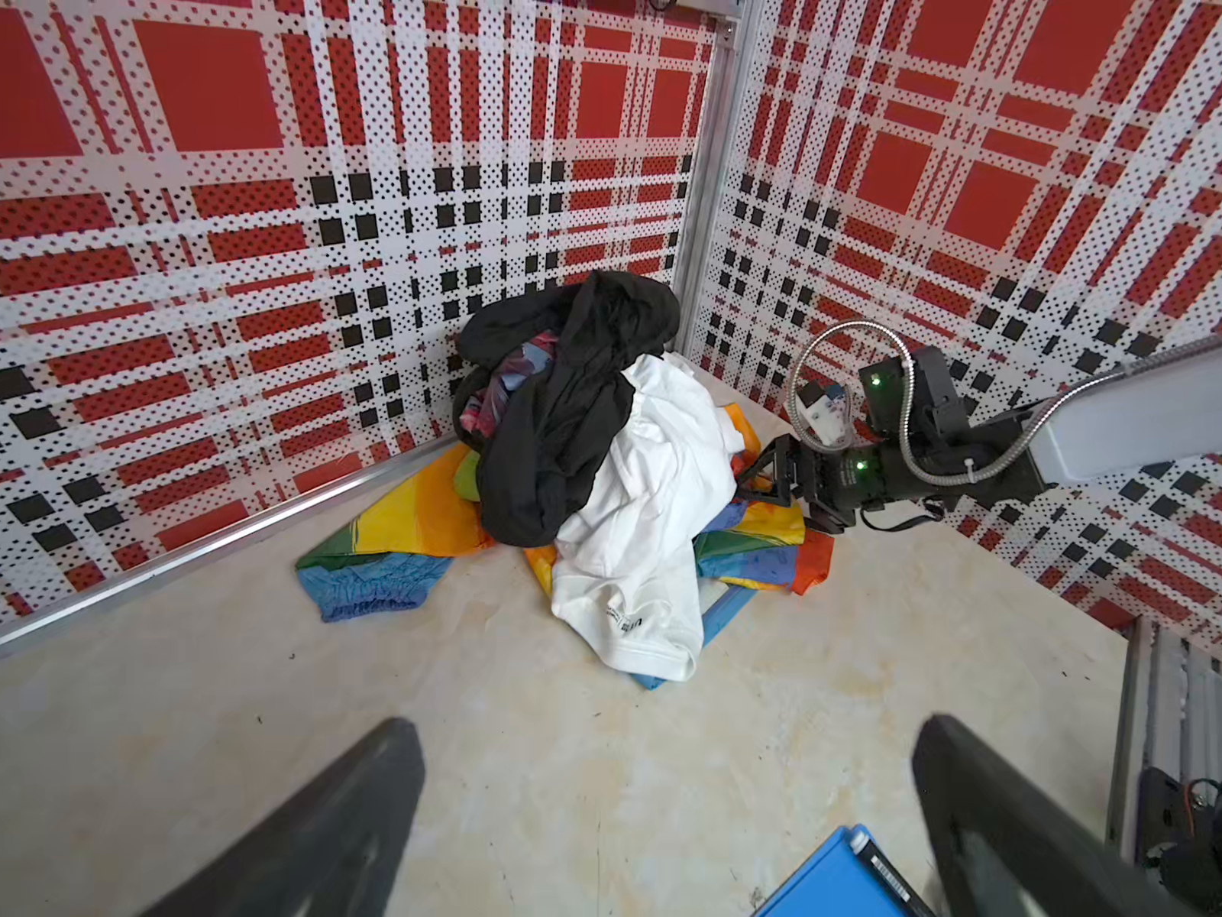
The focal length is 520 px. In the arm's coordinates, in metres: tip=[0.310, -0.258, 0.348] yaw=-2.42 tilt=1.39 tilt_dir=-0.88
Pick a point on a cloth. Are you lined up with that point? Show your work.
Cloth: pixel (612, 316)
Where the gripper would land, going straight down: below the image
Error right in the image ≈ -0.028 m
Error up in the image ≈ 0.409 m
Image right, in the arm's axes = (cos(yaw), sin(yaw)) = (cos(-2.42), sin(-2.42)) = (-0.751, -0.661)
Image up, in the arm's axes = (-sin(yaw), cos(yaw)) = (0.661, -0.751)
Move = error right × image right + error up × image up = -0.028 × (-0.751, -0.661) + 0.409 × (0.661, -0.751) = (0.291, -0.289) m
New position = tip + move = (0.310, -0.258) + (0.291, -0.289) = (0.601, -0.547) m
Length of the move = √(0.291² + (-0.289)²) = 0.410 m
Lined up (within 0.02 m)? 0.410 ≥ 0.02, so no
